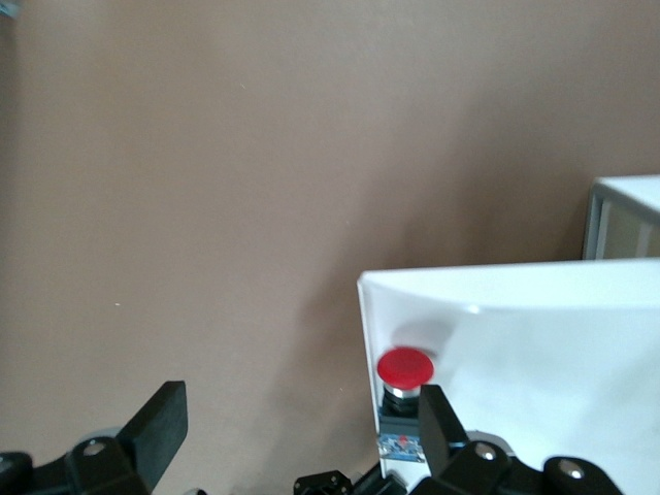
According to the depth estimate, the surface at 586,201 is 361 millimeters from the camera.
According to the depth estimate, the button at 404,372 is 252 millimeters from the camera.
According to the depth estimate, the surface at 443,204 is 386 millimeters from the camera.
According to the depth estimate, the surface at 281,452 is 559 millimeters from the camera.
